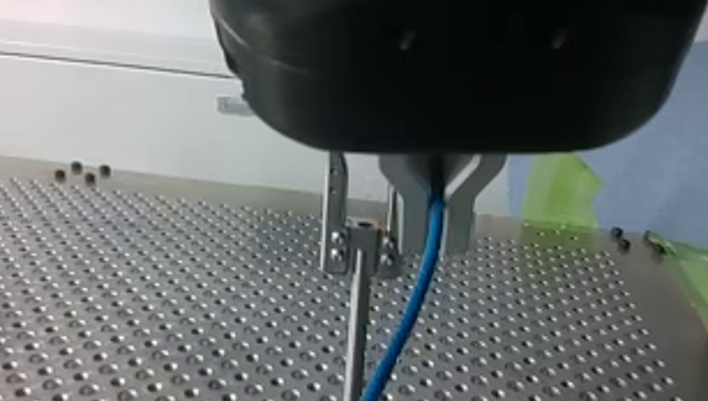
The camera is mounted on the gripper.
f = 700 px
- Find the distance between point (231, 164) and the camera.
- 46.3 inches
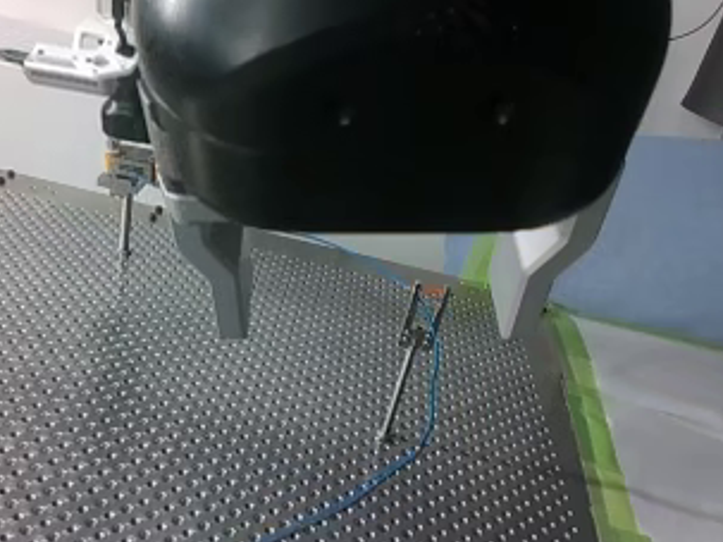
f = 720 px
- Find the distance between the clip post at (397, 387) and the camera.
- 26.3 inches
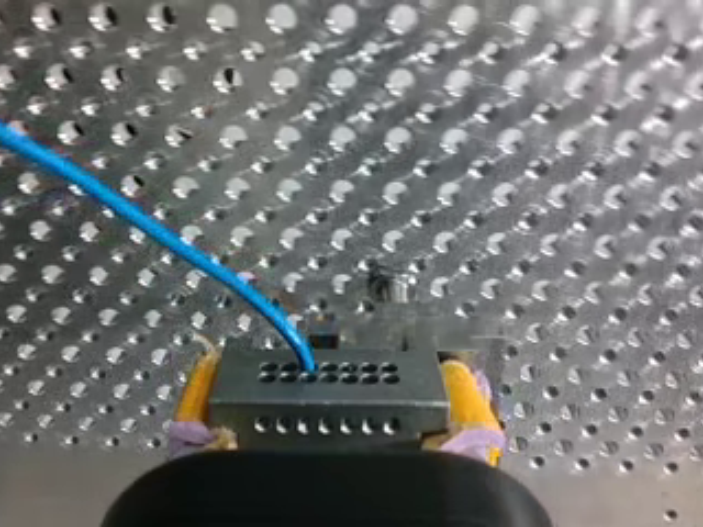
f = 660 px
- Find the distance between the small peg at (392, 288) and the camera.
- 10.1 inches
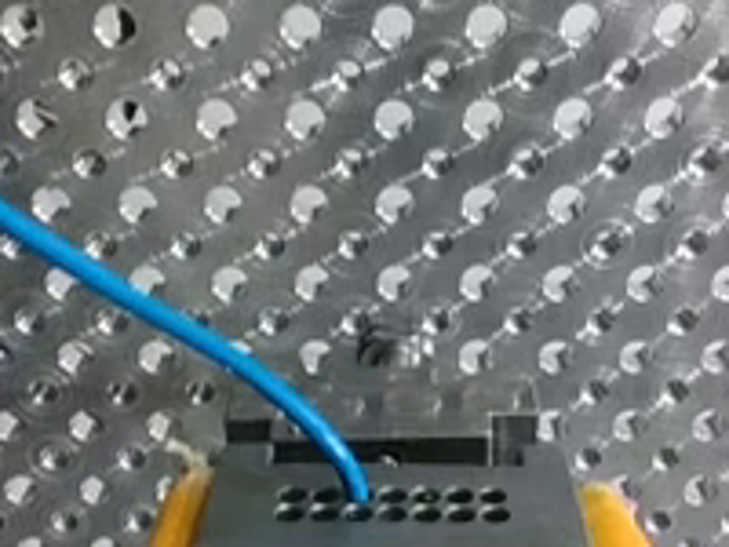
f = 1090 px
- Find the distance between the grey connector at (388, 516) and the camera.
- 5.3 inches
